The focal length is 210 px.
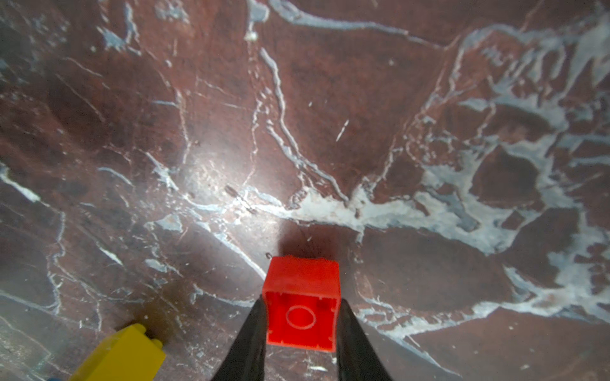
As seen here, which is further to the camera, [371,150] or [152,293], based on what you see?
[152,293]

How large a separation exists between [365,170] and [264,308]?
67mm

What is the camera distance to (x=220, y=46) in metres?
0.08

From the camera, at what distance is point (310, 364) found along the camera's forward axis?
5.55 inches

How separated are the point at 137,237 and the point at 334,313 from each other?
0.359ft

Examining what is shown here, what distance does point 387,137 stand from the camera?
83 mm

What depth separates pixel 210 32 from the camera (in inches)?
3.01

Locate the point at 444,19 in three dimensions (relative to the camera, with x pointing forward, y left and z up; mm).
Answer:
(68, -46, 49)

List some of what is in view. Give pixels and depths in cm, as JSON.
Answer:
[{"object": "small red brick", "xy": [302, 310], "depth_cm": 9.3}]

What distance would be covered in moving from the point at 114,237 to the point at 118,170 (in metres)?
0.04

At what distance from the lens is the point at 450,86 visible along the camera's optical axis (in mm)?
74

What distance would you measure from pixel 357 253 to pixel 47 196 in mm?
164

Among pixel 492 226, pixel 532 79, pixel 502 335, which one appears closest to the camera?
pixel 532 79

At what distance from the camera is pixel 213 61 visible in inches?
3.14

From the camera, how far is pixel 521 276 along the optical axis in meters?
0.10

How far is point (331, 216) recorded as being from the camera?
3.87 inches

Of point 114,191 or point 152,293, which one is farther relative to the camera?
point 152,293

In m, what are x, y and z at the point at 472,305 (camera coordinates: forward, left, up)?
(0.108, -0.087, -0.056)
